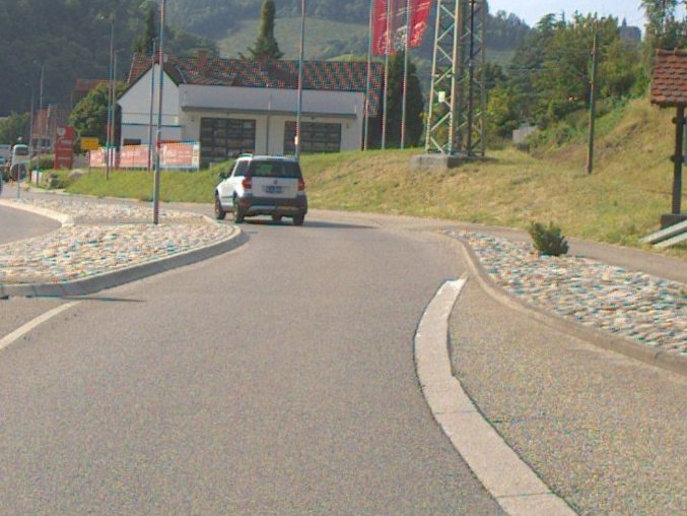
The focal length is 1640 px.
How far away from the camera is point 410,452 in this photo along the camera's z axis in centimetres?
883

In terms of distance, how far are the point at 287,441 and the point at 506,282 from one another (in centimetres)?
1067

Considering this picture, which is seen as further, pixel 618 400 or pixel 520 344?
pixel 520 344

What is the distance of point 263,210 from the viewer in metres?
40.3

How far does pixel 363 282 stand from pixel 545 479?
1275 cm

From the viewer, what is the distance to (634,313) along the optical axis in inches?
616

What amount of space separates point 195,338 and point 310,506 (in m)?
6.93

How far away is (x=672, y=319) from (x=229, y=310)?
456 centimetres

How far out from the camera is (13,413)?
10.0m

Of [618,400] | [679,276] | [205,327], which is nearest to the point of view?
[618,400]

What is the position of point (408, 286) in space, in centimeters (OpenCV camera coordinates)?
(80, 34, 2027)

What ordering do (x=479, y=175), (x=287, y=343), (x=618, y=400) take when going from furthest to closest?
(x=479, y=175) > (x=287, y=343) > (x=618, y=400)

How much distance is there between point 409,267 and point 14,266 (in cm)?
606

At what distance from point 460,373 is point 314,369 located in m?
1.08

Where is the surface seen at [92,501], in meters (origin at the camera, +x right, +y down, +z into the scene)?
(-1.13, 1.04, 7.38)

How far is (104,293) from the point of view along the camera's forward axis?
18315 millimetres

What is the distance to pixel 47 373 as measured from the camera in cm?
1170

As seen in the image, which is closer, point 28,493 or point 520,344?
point 28,493

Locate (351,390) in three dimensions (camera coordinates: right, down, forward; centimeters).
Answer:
(5, 84, 1106)

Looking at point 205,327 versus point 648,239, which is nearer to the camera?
point 205,327

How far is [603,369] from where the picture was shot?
12.2m

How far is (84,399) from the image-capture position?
10.5 meters

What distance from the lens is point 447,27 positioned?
1974 inches
